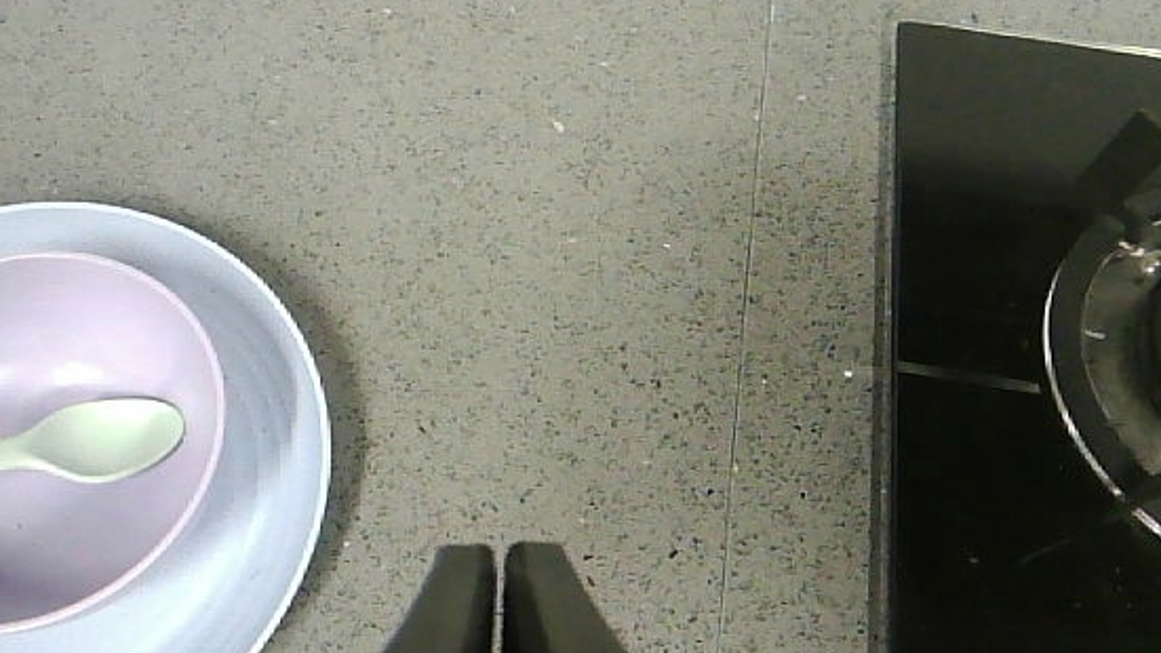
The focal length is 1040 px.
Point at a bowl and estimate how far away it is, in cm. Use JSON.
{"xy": [13, 340], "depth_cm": 39.7}
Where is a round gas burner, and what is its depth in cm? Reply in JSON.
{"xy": [1109, 329], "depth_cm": 42.4}
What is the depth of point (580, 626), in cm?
9.7
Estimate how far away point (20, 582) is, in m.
0.358
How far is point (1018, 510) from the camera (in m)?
0.397
